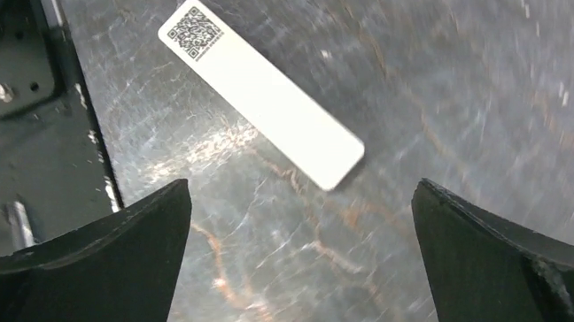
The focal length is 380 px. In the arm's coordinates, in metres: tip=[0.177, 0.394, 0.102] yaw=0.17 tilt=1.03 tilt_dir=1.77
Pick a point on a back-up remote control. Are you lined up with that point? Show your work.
Back-up remote control: pixel (259, 93)
Where the gripper would land, going straight down: (311, 190)
Gap right in the image ≈ -0.030 m
Gap up in the image ≈ 0.057 m
Image right, in the arm's axes = (cos(yaw), sin(yaw)) = (cos(0.17), sin(0.17)) = (0.986, 0.169)
Image up, in the arm's axes = (-sin(yaw), cos(yaw)) = (-0.169, 0.986)
Move = gap right × image right + gap up × image up = -0.030 × (0.986, 0.169) + 0.057 × (-0.169, 0.986) = (-0.039, 0.051) m
Target = tip + move = (0.177, 0.394) + (-0.039, 0.051) = (0.138, 0.445) m
Length of the move = √((-0.039)² + 0.051²) = 0.064 m
Lined up (within 0.02 m)? 0.064 ≥ 0.02, so no
